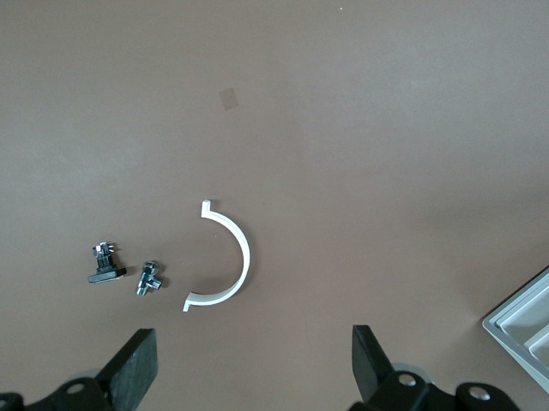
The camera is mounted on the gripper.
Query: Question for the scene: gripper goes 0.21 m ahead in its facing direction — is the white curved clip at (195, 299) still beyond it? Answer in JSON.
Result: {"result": true}
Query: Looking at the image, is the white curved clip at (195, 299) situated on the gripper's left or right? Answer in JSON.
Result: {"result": "left"}
